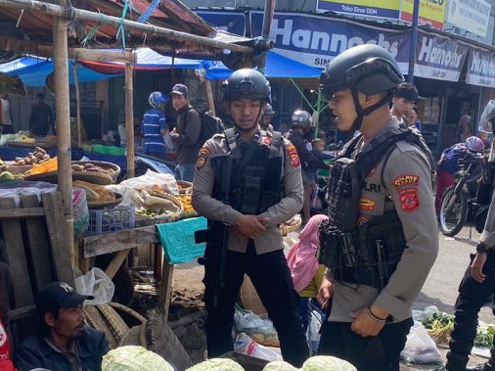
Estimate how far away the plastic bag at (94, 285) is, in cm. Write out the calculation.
Edge pixels: (89, 269), (108, 302)
Physical size ≈ 29.8 cm
Apparent size = √((108 − 89)² + (302 − 269)²) = 38 px
Focal length ≈ 660 px
Distance = focal length × physical size / apparent size = 660 × 29.8 / 38 = 517.6 cm
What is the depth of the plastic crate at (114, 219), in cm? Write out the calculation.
Edge pixels: (88, 222), (135, 216)
Physical size ≈ 38.1 cm
Apparent size = √((135 − 88)² + (222 − 216)²) = 47 px
Distance = focal length × physical size / apparent size = 660 × 38.1 / 47 = 535.0 cm
